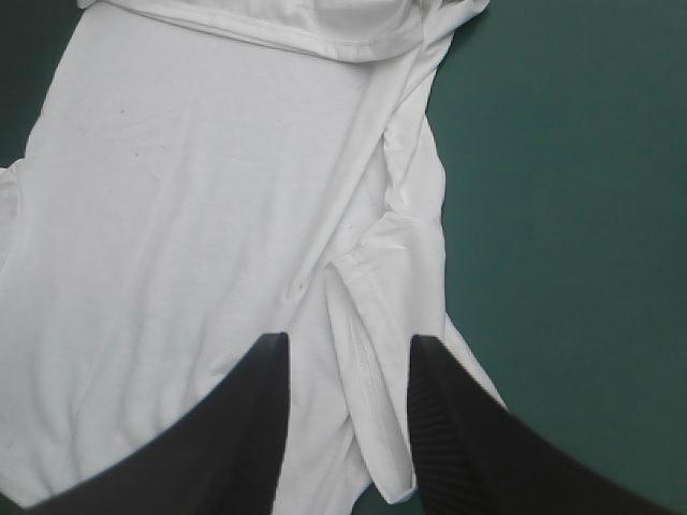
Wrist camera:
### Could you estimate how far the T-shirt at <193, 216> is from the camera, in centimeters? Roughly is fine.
Approximately 46 centimeters.

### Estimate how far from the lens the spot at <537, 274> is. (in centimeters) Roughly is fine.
Close to 41 centimeters.

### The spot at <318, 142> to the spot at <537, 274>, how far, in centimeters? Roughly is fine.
21 centimeters or so.

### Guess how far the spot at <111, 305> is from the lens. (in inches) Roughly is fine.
Roughly 17 inches.

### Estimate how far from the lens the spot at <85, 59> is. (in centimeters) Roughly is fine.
The spot at <85, 59> sits about 54 centimeters away.

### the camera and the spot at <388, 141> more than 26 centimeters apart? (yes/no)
yes

